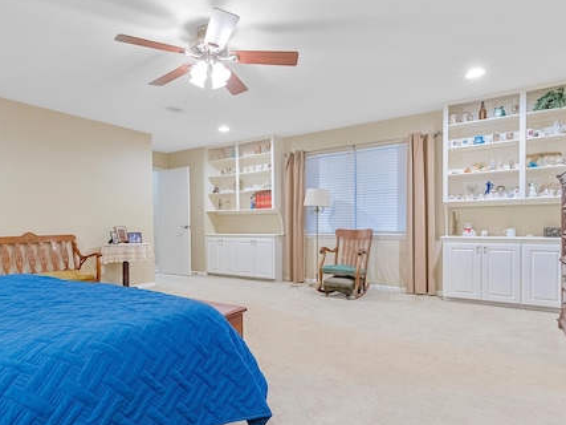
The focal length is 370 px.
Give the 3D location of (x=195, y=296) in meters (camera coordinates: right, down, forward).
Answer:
(-1.22, 1.16, 4.90)

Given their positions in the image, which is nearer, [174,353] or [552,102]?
[174,353]

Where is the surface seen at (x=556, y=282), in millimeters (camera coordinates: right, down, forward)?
(2918, 768, 4219)

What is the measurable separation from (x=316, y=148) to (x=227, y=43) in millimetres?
3552

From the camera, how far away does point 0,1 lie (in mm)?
2377

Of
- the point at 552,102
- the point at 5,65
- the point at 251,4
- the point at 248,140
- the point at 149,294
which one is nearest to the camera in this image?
the point at 149,294

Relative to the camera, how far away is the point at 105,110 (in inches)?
185

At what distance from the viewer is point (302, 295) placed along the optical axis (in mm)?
5209

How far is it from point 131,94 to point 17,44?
1326mm

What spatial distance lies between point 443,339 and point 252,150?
458cm

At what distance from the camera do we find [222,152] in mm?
7208

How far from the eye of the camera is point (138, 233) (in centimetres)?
547

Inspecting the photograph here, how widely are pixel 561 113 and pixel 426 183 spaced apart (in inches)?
62.2

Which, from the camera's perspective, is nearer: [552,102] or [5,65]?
[5,65]

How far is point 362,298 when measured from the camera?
16.5ft

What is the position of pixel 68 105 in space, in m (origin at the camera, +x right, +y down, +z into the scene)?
(-2.68, -1.32, 4.41)

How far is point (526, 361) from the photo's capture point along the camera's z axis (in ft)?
9.18

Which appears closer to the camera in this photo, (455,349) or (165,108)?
(455,349)

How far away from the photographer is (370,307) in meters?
4.49

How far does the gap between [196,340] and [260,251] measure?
5.14 metres

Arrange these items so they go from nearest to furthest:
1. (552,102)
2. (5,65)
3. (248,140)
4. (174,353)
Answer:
(174,353) < (5,65) < (552,102) < (248,140)

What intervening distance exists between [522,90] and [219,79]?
3620 millimetres

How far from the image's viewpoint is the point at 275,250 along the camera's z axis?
20.8 feet
